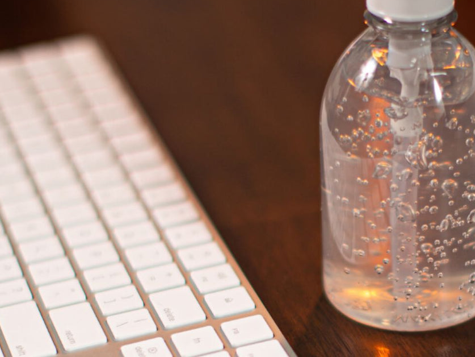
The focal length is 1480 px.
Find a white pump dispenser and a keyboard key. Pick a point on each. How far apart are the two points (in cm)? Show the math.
White pump dispenser: at (411, 132), depth ≈ 54.7 cm
Keyboard key: at (78, 327), depth ≈ 55.8 cm
Difference in the image plane ≈ 14.5 cm
Depth difference = 55.8 - 54.7 = 1.1 cm
Straight-line distance = √(difference in the image plane² + depth difference²) = √(14.5² + 1.1²) = 14.5 cm
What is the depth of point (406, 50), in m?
0.544
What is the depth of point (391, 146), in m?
0.550
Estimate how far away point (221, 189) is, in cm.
67.3
